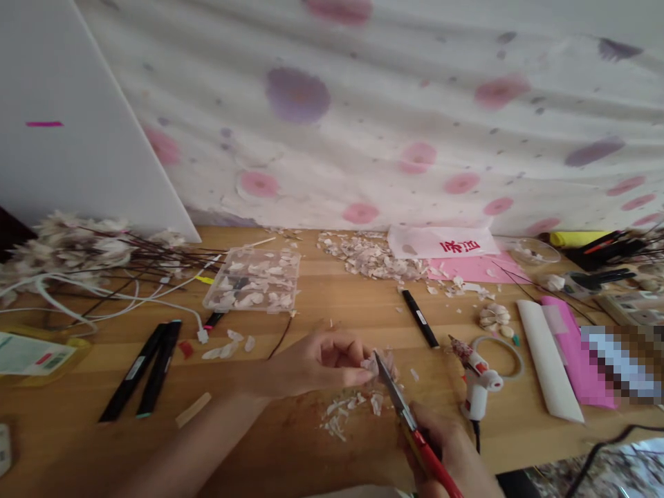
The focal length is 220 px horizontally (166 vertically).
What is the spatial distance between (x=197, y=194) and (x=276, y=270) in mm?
273

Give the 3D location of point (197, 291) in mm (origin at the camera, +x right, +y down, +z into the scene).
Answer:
(-250, 107, 443)

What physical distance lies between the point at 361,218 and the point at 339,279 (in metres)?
0.234

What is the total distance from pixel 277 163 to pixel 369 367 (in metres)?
0.457

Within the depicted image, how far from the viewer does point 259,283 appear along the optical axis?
45.3 centimetres

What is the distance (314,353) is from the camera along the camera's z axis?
21.7 centimetres

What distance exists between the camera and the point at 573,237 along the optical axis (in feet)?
2.076

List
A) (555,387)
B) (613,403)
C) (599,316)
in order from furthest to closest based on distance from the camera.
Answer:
(599,316), (613,403), (555,387)

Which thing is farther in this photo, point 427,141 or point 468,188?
point 468,188

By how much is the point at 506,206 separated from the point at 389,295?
1.579 ft

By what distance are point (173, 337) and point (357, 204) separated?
1.607 ft

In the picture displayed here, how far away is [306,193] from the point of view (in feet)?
1.651

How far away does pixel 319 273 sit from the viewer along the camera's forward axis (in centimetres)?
49.4

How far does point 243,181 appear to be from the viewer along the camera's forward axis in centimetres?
47.4

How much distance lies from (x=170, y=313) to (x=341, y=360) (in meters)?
0.328

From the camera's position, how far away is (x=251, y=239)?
58.7 centimetres

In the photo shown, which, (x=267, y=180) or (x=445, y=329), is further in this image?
(x=267, y=180)

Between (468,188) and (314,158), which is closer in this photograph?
(314,158)

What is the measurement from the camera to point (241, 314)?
15.91 inches

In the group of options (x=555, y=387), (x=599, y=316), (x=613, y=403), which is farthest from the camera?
(x=599, y=316)

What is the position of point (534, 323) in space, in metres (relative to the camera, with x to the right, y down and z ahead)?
(0.426, 0.207, 0.413)

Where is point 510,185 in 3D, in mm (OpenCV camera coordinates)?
(443, -207, 495)

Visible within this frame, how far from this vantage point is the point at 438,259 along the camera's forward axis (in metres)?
0.567
